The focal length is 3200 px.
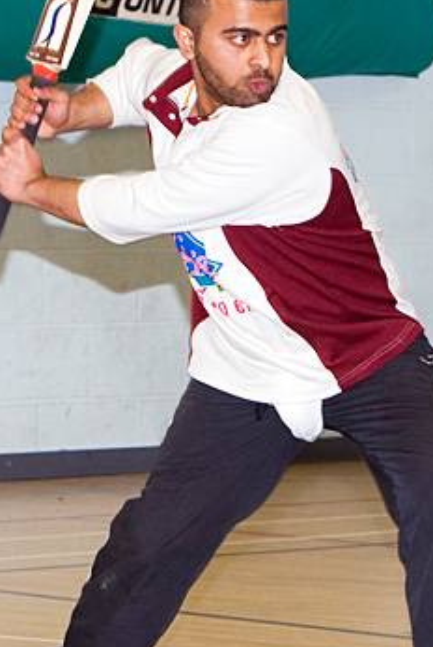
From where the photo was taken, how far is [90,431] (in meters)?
14.4

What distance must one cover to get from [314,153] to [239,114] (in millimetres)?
165

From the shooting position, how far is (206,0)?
241 inches

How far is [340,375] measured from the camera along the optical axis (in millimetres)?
6173

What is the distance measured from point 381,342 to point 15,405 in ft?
26.1

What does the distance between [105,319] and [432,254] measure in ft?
6.74

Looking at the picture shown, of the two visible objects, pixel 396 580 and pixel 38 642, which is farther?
pixel 396 580

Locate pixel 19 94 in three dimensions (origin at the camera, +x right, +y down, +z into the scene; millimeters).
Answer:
(-391, -455, 6339)

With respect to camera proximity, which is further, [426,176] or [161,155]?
[426,176]

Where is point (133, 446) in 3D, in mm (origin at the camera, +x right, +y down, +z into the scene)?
(-379, 562, 14615)

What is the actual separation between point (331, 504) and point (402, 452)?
7264mm

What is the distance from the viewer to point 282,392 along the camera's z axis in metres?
6.19

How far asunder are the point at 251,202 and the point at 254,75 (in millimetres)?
245

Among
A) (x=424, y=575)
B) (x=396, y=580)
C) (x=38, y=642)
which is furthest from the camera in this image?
(x=396, y=580)

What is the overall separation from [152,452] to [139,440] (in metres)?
0.08

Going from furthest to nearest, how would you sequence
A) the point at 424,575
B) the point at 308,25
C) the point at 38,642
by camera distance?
1. the point at 308,25
2. the point at 38,642
3. the point at 424,575

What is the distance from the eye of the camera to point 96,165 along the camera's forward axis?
14088 millimetres

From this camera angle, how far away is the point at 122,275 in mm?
14428

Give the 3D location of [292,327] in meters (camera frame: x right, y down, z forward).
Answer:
(0.15, 0.01, 6.16)

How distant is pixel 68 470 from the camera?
46.9 ft

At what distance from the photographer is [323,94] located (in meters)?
15.1

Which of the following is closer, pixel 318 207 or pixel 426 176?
pixel 318 207

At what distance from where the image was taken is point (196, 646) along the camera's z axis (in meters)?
8.81
